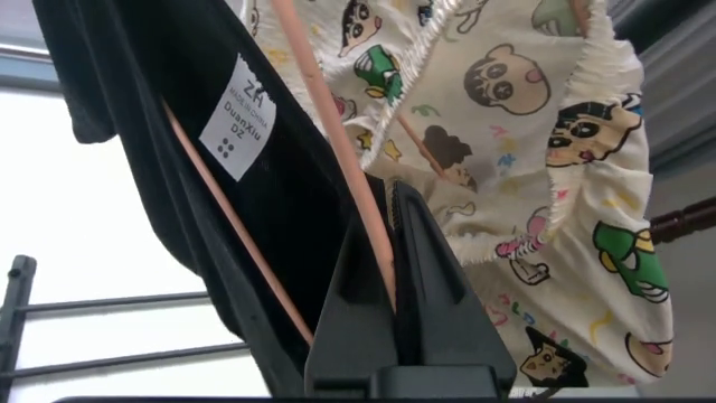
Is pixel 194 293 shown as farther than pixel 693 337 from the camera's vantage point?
No

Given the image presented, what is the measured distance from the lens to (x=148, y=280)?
0.924m

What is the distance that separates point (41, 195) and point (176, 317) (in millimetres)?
464

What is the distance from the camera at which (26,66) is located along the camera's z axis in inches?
37.57

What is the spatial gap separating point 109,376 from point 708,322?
1.738 meters

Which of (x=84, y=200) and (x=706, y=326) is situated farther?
(x=706, y=326)

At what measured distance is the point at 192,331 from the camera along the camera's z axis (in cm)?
91.5

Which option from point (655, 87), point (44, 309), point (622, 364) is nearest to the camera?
point (622, 364)

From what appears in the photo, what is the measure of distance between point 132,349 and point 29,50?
83.3 cm

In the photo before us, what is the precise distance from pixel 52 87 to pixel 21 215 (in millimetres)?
363

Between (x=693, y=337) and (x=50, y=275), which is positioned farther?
(x=693, y=337)

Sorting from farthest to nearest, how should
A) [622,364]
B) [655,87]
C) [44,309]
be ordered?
1. [655,87]
2. [44,309]
3. [622,364]

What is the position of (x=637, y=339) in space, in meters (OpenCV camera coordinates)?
(0.162, 0.080, 0.205)

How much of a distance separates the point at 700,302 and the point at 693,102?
2.098 ft

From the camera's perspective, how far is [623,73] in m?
0.151

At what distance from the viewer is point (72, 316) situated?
33.45 inches

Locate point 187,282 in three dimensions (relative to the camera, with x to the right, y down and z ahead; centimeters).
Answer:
(-44.3, 21.7, 95.1)

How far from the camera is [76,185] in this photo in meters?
0.947

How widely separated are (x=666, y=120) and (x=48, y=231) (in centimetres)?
180.6

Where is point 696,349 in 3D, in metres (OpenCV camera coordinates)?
(1.131, 0.495, 1.181)

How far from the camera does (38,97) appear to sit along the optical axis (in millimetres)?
990

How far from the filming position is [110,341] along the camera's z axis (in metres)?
0.854

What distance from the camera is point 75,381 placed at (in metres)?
0.811
